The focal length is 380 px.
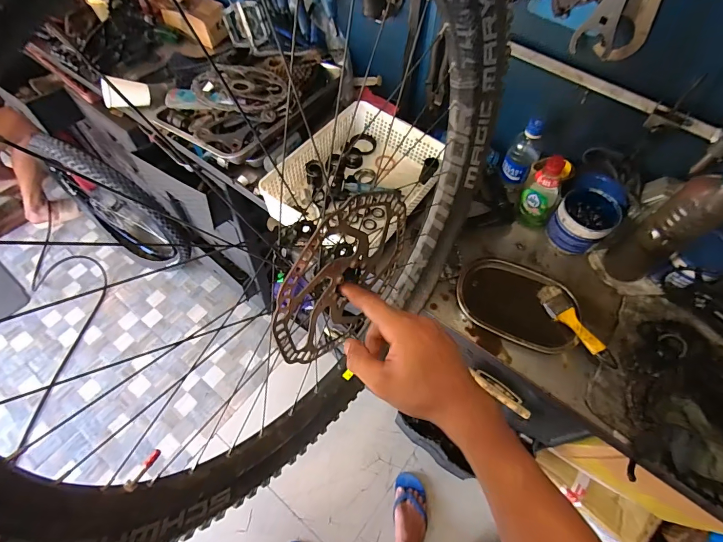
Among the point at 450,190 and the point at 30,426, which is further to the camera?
the point at 30,426

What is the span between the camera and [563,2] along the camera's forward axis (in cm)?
56.7

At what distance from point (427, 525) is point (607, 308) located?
36.55 inches

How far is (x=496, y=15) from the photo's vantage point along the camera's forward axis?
389mm

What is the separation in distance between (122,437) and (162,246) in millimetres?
791

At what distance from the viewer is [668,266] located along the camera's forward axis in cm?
65.8

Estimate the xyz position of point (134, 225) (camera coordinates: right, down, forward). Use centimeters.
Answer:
(-97.7, -19.5, 162.2)

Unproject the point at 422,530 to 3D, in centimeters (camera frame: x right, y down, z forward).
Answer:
(19.0, 80.6, 116.9)

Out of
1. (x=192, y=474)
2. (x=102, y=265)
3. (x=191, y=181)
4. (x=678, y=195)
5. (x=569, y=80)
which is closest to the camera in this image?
(x=192, y=474)

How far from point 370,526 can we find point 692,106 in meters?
1.325

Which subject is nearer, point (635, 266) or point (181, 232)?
point (635, 266)

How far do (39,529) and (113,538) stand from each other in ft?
0.269

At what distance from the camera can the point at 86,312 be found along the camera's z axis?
156.1 cm

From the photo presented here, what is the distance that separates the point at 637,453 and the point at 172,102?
1.035 metres

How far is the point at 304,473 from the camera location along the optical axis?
1309 mm

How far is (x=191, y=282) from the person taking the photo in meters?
1.653

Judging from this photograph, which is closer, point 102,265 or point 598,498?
point 598,498

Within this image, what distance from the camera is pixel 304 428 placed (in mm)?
560

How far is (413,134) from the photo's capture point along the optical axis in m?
0.787

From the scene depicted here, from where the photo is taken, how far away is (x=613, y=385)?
61.8 centimetres

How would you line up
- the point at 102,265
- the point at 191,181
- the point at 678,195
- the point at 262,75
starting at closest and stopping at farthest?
the point at 678,195
the point at 262,75
the point at 191,181
the point at 102,265

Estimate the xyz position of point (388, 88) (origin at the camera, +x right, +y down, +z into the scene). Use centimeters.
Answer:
(6.4, -44.2, 90.9)

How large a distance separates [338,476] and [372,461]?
12.7cm
